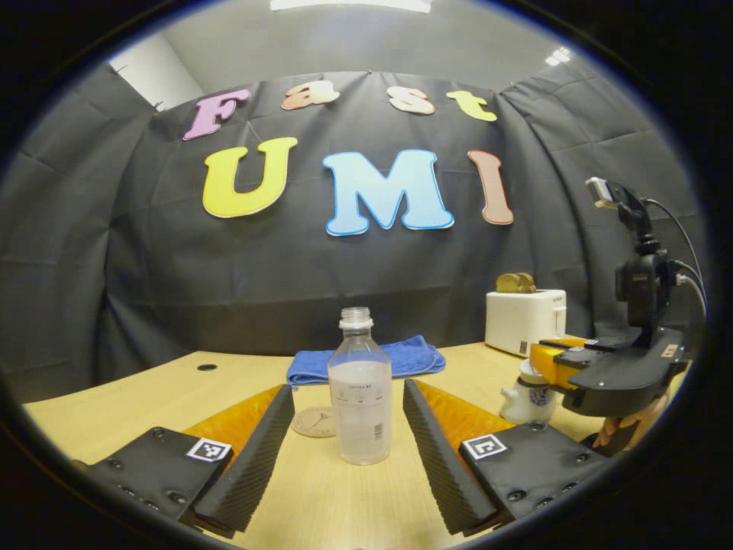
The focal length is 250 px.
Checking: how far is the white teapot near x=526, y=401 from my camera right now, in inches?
Approximately 8.7 inches.
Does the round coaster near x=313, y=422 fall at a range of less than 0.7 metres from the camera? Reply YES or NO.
YES.
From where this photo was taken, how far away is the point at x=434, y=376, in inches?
Approximately 19.4 inches.
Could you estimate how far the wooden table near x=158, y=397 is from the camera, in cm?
Approximately 30.5 centimetres.
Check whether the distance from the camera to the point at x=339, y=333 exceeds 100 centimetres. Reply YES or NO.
NO.
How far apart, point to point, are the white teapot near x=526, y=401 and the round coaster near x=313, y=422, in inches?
Approximately 12.5 inches.
